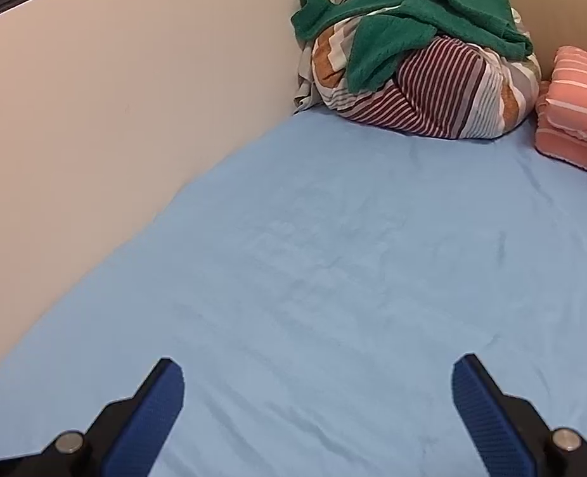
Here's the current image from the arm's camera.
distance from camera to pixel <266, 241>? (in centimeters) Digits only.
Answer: 63.4
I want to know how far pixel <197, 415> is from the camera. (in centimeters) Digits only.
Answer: 41.8
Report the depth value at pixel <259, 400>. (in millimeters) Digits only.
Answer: 424
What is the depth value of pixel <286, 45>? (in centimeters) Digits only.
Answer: 92.2
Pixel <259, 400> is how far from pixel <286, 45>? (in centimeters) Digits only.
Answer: 84.9
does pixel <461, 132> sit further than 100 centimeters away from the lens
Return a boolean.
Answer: false
